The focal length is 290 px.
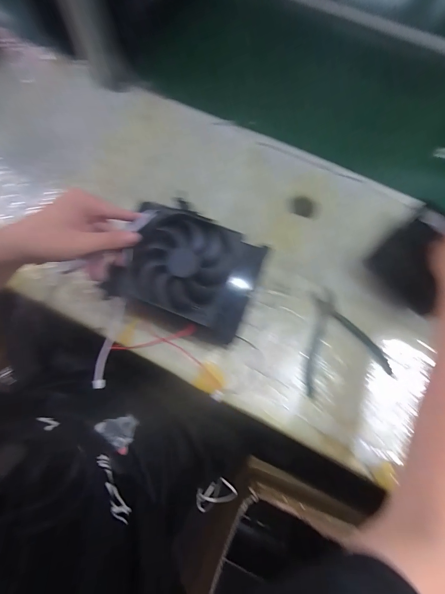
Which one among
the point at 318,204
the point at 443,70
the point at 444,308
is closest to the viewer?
the point at 444,308

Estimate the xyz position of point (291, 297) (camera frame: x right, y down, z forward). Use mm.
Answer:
(102, 0, 423)

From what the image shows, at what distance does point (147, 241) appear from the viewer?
35.1 centimetres

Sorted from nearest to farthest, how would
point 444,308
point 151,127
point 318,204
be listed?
point 444,308 < point 318,204 < point 151,127

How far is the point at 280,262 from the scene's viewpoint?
43.4 centimetres

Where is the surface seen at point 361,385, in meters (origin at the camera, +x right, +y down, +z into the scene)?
(0.187, 0.119, 0.387)

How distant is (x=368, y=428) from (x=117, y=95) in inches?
26.54

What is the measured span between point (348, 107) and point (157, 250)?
808 millimetres

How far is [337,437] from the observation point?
0.36m

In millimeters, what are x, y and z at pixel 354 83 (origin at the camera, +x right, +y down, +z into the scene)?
(351, -570, 771)

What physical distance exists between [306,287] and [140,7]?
878 mm

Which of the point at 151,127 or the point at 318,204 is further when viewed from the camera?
the point at 151,127

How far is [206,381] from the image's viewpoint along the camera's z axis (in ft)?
1.26

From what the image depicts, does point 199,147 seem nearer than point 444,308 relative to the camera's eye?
No

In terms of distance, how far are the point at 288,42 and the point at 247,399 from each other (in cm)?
89.5

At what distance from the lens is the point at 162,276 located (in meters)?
0.34

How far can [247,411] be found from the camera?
37.7 cm

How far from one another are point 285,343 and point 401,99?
2.543 ft

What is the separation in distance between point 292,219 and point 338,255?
93 millimetres

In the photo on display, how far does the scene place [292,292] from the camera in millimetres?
425

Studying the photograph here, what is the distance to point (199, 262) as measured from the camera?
0.35 meters

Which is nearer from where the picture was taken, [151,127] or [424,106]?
[151,127]

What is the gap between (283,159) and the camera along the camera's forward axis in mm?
486
